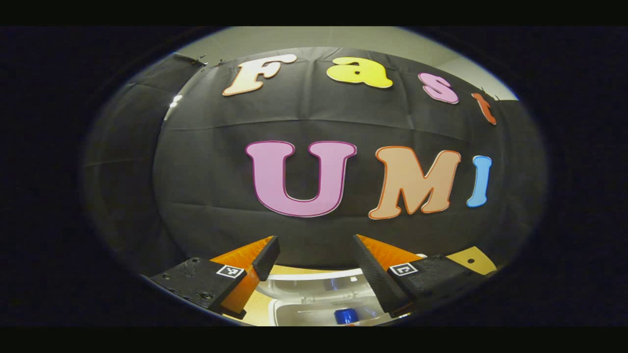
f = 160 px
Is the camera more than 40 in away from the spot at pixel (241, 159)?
No.
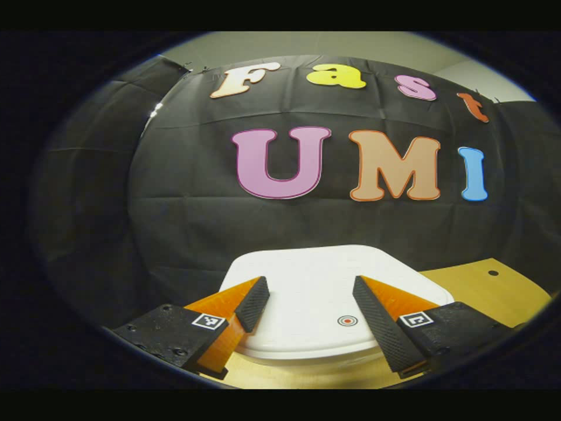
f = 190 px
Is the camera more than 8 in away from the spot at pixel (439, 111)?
Yes.
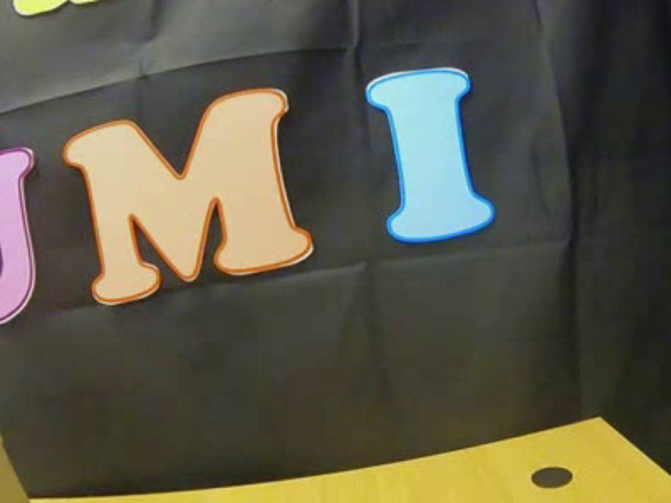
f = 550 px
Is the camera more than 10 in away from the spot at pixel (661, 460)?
Yes.
